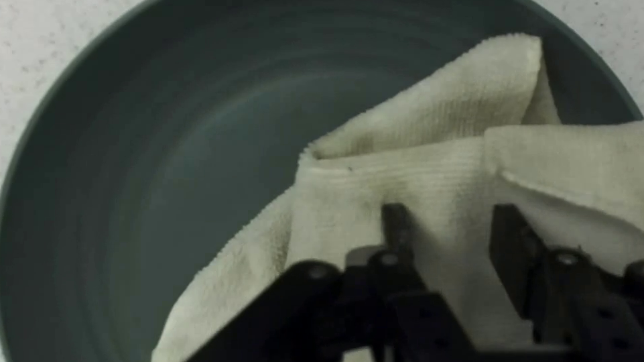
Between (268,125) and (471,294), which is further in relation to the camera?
(268,125)

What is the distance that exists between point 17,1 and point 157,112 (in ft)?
0.228

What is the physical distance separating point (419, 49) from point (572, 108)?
0.062 meters

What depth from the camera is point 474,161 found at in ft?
0.527

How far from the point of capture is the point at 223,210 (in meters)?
0.209

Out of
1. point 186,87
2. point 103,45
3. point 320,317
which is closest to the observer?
point 320,317

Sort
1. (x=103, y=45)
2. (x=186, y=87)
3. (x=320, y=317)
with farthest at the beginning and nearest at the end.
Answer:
(x=186, y=87) → (x=103, y=45) → (x=320, y=317)

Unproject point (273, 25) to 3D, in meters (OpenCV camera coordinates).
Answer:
(-0.017, -0.057, 0.181)

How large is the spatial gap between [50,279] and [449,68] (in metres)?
0.171

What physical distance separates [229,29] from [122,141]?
5.9 centimetres

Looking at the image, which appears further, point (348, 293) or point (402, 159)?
point (402, 159)

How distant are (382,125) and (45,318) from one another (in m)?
0.149

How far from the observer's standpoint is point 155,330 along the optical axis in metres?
0.220

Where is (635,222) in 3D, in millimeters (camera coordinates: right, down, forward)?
(96, 13, 144)

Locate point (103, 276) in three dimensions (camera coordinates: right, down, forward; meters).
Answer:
(-0.089, 0.039, 0.210)

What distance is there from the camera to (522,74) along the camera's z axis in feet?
0.540

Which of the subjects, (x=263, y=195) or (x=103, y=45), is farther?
(x=263, y=195)

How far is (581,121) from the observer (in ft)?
0.593

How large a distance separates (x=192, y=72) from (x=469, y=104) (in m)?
0.102

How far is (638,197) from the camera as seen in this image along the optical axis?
0.478ft

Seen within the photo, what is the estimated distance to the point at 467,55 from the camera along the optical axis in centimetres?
17.3

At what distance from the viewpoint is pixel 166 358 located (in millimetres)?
208

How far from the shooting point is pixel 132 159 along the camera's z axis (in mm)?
197
